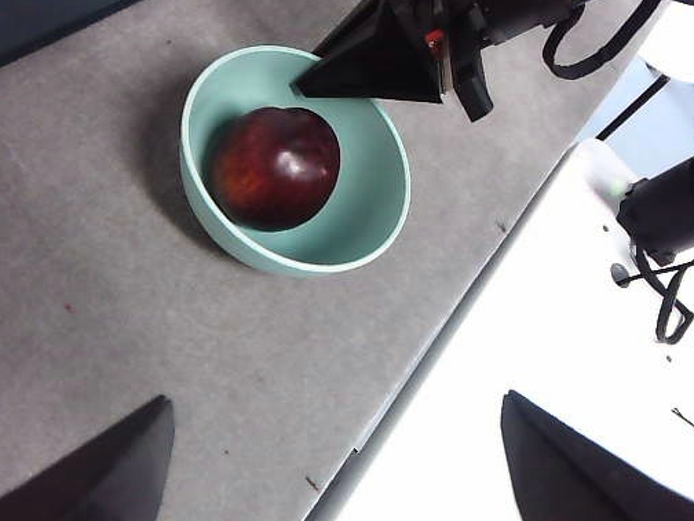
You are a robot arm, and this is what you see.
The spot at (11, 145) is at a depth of 0.29m.
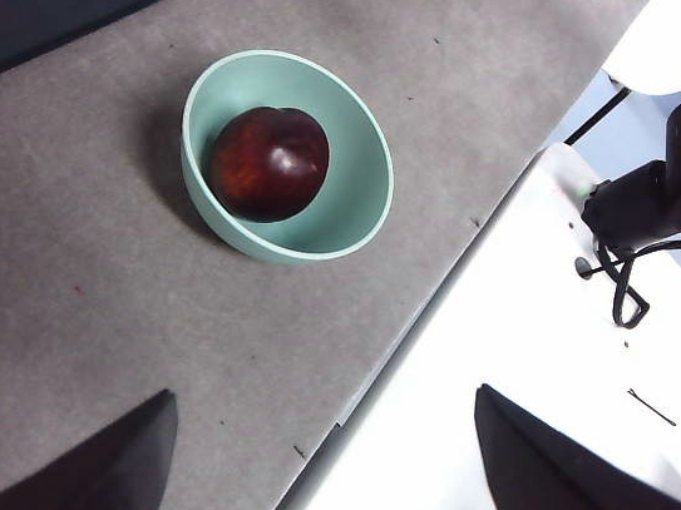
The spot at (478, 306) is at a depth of 0.40m.
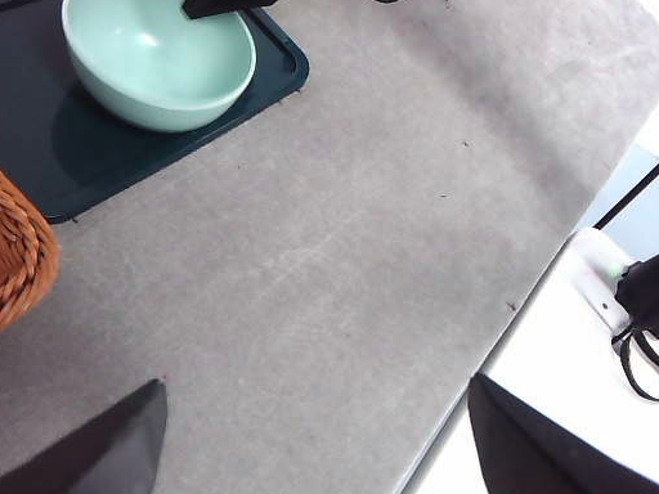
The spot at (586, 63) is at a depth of 0.70m.
